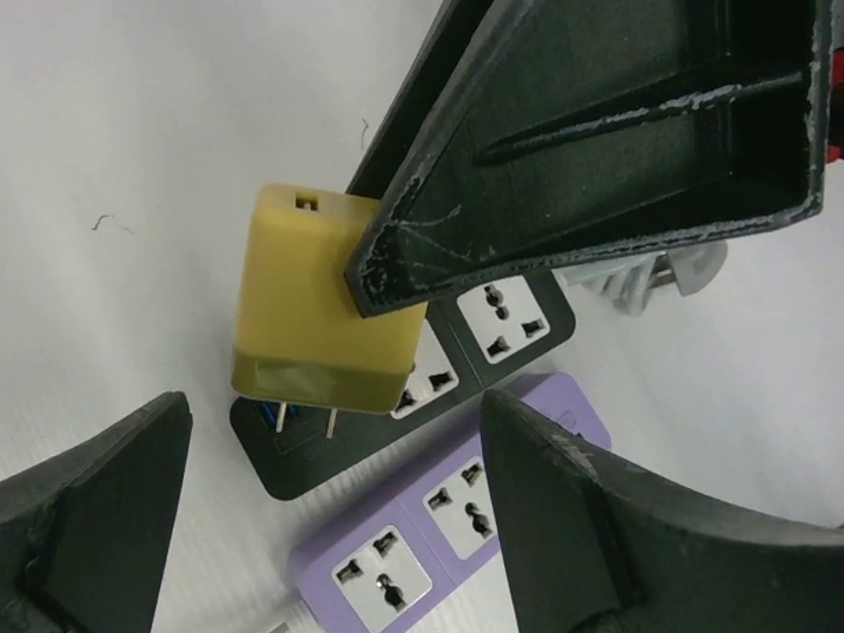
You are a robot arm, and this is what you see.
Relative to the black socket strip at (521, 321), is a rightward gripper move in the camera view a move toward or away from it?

toward

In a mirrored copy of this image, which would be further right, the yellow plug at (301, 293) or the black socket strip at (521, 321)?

the yellow plug

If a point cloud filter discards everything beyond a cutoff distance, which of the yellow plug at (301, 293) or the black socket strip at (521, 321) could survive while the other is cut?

the yellow plug

